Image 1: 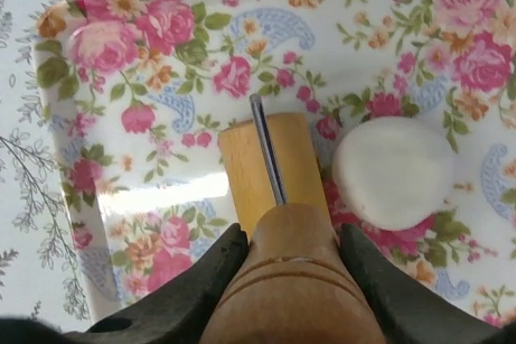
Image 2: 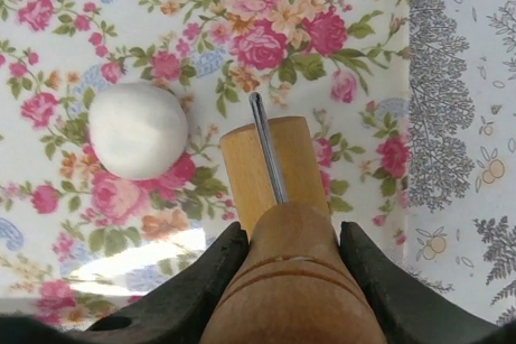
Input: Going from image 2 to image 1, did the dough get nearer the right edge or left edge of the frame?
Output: right edge
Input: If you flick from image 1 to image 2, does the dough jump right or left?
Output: left
